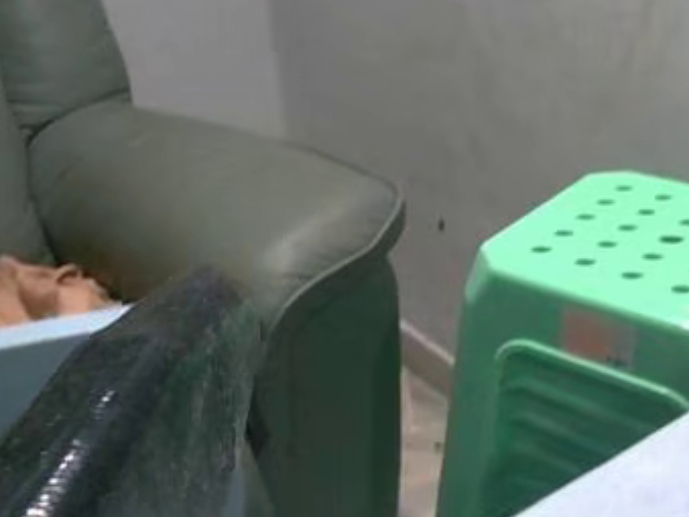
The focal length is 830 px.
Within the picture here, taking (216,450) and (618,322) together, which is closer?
(216,450)

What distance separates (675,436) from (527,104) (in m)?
0.91

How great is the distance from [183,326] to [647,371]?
0.56m

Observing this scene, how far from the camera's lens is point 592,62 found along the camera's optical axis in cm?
95.5

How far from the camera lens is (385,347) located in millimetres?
902

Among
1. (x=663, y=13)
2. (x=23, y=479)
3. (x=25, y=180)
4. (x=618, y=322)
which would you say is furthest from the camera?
(x=25, y=180)

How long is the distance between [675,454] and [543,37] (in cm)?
88.5

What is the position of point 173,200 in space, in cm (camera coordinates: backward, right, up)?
(-90.8, -17.9, 6.2)

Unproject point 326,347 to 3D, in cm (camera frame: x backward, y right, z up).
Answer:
(-82.8, -1.6, -8.8)

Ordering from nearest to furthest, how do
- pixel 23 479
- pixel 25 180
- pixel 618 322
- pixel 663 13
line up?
pixel 23 479 < pixel 618 322 < pixel 663 13 < pixel 25 180

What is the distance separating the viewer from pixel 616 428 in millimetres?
614

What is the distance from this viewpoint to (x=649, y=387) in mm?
579

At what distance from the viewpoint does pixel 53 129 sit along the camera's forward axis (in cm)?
114.9

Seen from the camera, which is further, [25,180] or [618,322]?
[25,180]

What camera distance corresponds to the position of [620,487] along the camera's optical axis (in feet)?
0.65

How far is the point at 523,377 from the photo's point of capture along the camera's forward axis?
2.183 feet

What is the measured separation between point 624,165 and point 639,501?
2.702 ft

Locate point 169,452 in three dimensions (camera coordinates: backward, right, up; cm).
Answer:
(-7.5, -1.5, -1.7)

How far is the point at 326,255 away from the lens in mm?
801

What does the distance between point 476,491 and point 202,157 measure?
18.66 inches

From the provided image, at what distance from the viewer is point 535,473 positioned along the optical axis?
69.4cm

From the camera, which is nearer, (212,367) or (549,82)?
(212,367)

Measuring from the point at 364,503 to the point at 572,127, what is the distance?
0.52 meters
